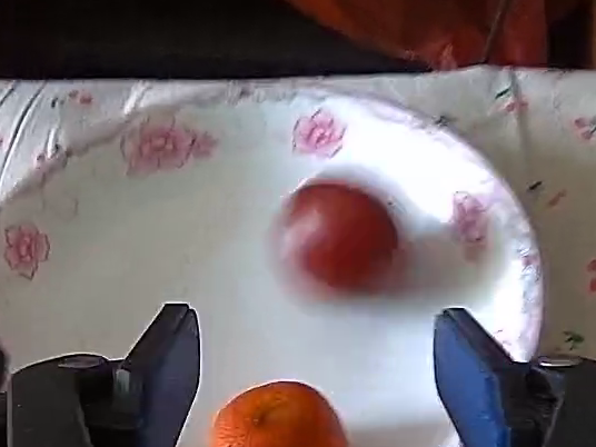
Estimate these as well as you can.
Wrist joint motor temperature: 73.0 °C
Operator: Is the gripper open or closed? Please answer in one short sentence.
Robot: The gripper is open.
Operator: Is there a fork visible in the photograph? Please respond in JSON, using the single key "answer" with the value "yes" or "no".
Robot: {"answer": "no"}
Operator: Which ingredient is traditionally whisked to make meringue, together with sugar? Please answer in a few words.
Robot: Egg whites
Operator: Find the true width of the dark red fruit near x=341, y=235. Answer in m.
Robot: 0.038 metres
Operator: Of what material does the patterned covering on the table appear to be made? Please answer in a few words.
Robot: Fabric or a similar flexible sheet
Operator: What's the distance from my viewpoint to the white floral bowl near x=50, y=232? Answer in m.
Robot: 0.274 metres
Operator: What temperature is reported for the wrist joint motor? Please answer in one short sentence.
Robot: The wrist joint motor temperature is 73.0 °C.
